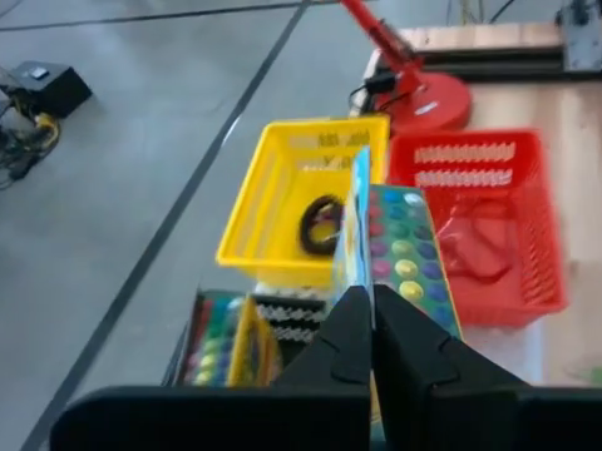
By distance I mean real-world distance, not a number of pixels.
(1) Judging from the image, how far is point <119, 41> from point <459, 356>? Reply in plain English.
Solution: My estimate is 3.91 m.
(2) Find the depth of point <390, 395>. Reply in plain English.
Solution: About 0.08 m.
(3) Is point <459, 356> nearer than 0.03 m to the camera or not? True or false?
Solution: False.
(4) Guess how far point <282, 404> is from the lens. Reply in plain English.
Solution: 0.04 m.
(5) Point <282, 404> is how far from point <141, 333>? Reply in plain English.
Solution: Roughly 1.72 m.
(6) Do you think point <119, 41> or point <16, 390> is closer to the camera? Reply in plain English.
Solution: Looks like point <16, 390>.
